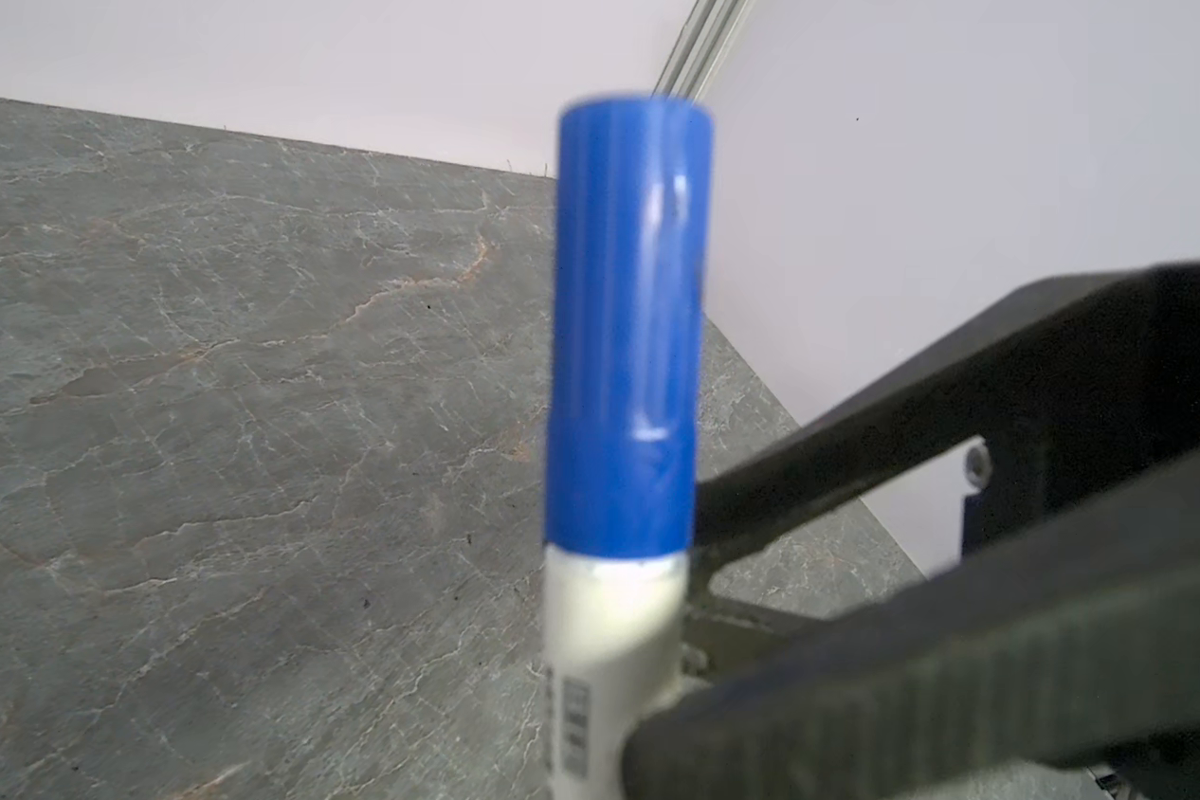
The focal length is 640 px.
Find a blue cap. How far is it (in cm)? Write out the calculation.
Location: (632, 142)
Edges: (553, 324), (700, 330)
Apparent size = √((700 − 553)² + (330 − 324)²) = 147 px
Actual size ≈ 1.2 cm
Distance from the camera = focal length × actual size / apparent size = 640 × 1.2 / 147 = 5.2 cm
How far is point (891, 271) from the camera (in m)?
0.583
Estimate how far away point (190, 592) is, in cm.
26.1
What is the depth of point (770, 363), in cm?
66.7
